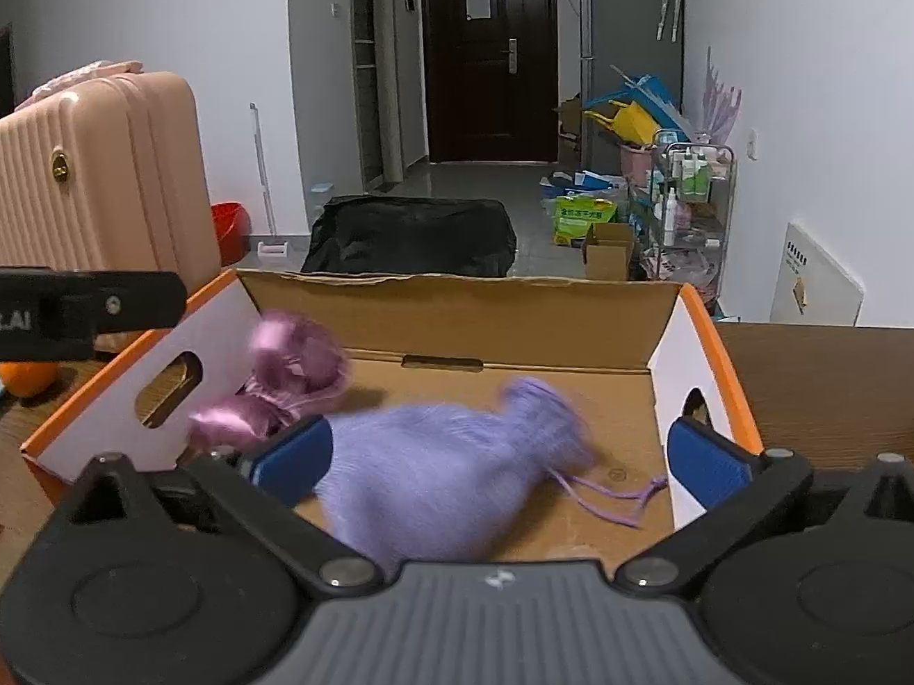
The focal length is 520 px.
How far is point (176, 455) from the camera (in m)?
0.26
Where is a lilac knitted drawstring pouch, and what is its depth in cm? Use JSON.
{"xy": [421, 482], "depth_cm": 21.7}
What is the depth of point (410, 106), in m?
4.18
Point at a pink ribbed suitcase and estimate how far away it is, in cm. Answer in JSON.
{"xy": [89, 178], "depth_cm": 28.6}
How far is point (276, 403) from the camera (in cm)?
27.8
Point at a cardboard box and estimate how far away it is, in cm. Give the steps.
Position in the image: (610, 244)
Endpoints: (583, 252), (633, 252)
Apparent size = 633 - 583 = 50 px
Actual size: about 19.5 cm
Distance from the camera = focal length * actual size / apparent size = 520 * 19.5 / 50 = 202.8 cm
